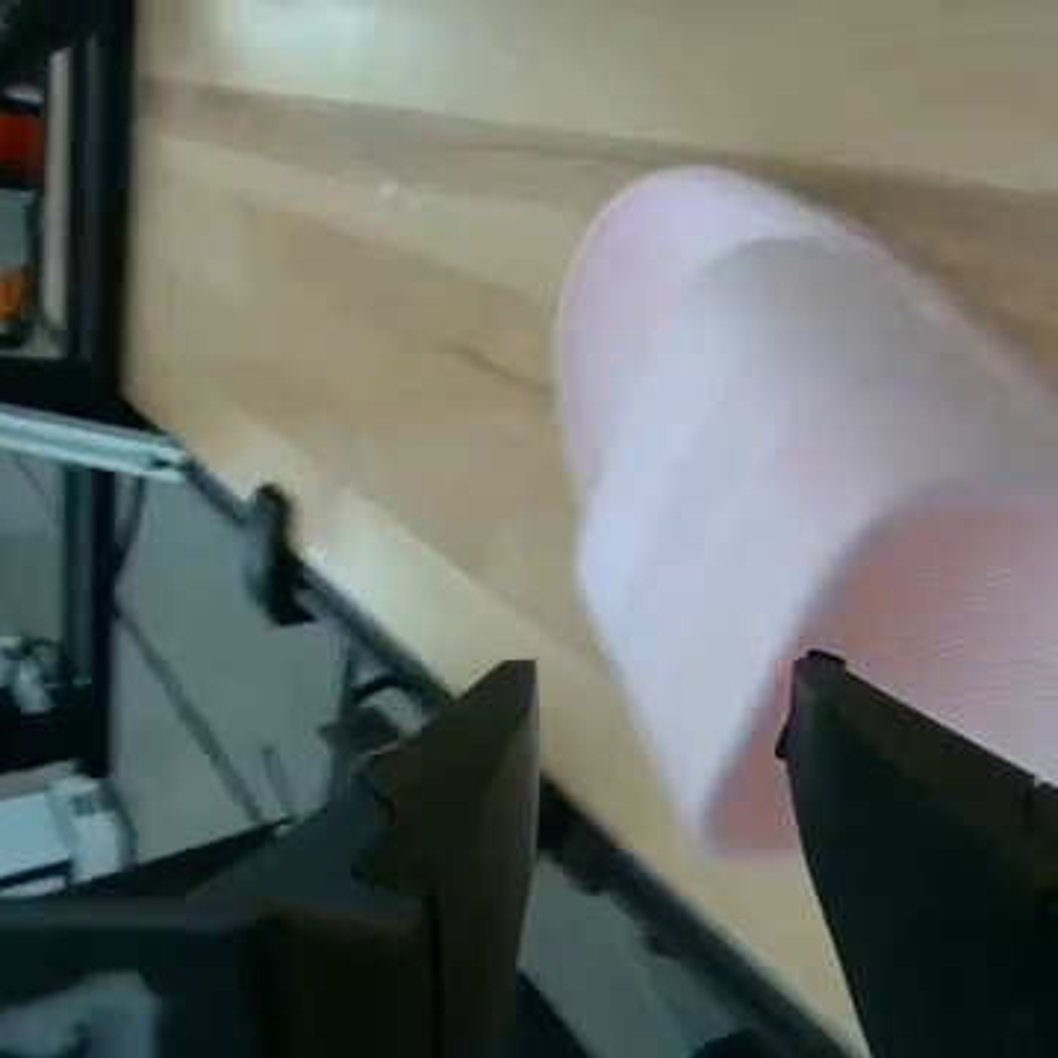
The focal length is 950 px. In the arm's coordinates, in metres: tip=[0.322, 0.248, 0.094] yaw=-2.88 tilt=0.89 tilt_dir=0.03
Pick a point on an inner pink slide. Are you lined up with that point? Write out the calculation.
Inner pink slide: pixel (853, 499)
Where the gripper would land, going straight down: (1052, 573)
Error right in the picture: about -0.011 m
Error up in the picture: about 0.017 m
Picture right, in the arm's axes = (cos(yaw), sin(yaw)) = (cos(-2.88), sin(-2.88)) = (-0.966, -0.259)
Picture up, in the arm's axes = (-sin(yaw), cos(yaw)) = (0.259, -0.966)
Move = error right * picture right + error up * picture up = -0.011 * (-0.966, -0.259) + 0.017 * (0.259, -0.966) = (0.015, -0.014) m
Goal = tip + move = (0.322, 0.248) + (0.015, -0.014) = (0.337, 0.234) m
Distance to move = sqrt(0.015^2 + (-0.014)^2) = 0.021 m
Lined up (within 0.02 m)? 0.021 >= 0.02, so no
